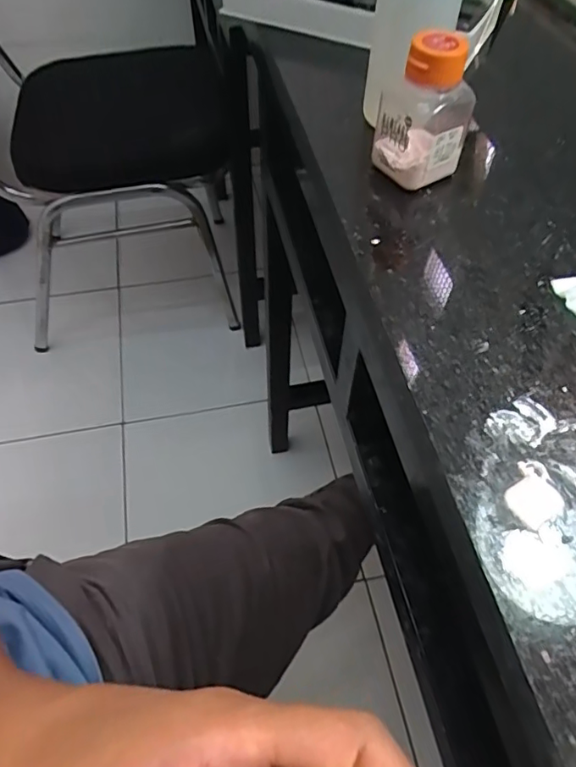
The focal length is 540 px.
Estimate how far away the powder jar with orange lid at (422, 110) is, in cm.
29.9
